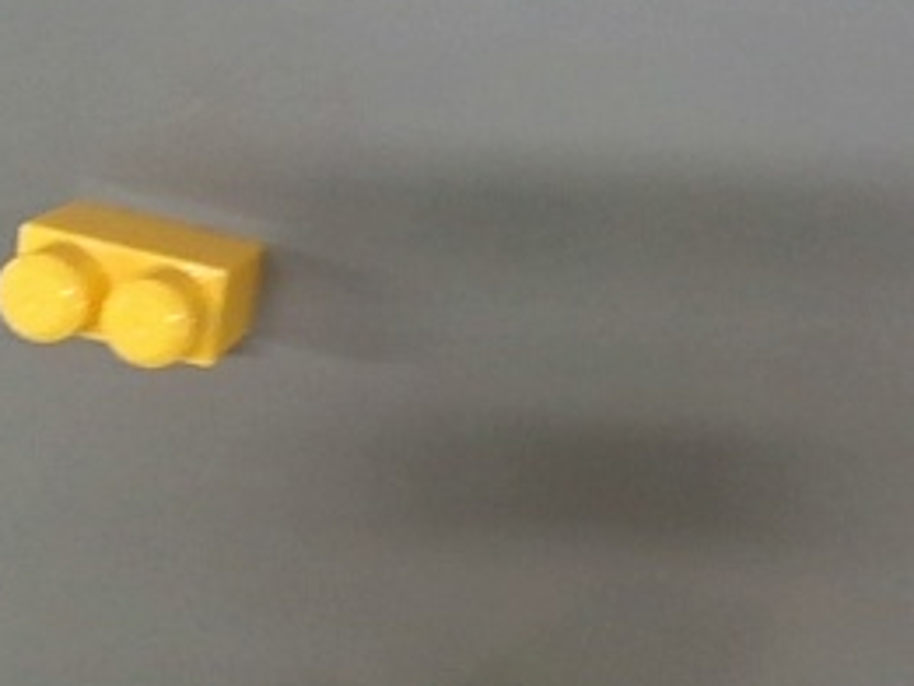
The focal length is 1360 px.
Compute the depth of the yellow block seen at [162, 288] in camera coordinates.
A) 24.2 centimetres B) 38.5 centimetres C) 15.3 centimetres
B
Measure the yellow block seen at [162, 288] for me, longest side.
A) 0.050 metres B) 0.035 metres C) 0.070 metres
C
